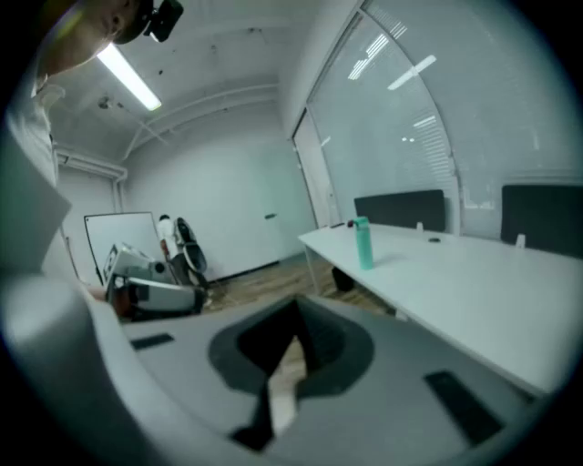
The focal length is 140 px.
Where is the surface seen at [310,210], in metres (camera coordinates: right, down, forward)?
(0.313, -0.358, 2.625)

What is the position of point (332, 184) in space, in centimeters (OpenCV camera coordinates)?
(48.0, -55.4, 161.3)

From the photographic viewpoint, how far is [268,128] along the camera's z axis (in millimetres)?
2508

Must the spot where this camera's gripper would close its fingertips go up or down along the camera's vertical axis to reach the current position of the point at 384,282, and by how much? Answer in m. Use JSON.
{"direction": "down", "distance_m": 0.141}

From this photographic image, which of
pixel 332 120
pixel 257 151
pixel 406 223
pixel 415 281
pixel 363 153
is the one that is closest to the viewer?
pixel 415 281

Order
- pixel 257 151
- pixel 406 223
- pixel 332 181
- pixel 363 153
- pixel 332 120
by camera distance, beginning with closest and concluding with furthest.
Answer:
pixel 406 223 → pixel 363 153 → pixel 332 120 → pixel 332 181 → pixel 257 151

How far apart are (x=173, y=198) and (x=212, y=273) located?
1786mm

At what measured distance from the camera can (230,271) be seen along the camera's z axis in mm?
2636

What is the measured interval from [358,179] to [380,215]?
0.395m

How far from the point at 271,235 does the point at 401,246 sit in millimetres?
2153

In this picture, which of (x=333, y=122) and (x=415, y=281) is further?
(x=333, y=122)

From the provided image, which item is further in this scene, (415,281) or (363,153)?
(363,153)

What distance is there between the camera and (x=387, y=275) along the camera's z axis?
458 millimetres

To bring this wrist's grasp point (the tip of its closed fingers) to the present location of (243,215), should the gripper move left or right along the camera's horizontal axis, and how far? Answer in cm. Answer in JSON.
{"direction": "left", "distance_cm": 97.8}

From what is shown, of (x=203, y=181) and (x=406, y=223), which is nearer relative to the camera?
(x=406, y=223)

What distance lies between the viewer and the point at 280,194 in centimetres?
249.3

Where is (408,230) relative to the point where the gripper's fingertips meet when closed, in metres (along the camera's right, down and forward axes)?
(0.769, -0.042, 0.653)

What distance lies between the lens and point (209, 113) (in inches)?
83.25

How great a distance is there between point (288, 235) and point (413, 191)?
212.1cm

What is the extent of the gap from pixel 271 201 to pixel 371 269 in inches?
86.56

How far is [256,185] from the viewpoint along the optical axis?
241.5cm

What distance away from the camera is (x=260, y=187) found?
2427 mm

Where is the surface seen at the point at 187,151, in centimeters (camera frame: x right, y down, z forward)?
(-226.7, -165.1, 224.8)

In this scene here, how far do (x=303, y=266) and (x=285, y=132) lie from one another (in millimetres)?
2723

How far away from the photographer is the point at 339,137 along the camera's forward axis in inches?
46.96

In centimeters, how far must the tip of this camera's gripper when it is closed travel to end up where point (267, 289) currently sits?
210.1

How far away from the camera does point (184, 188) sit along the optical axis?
2323 millimetres
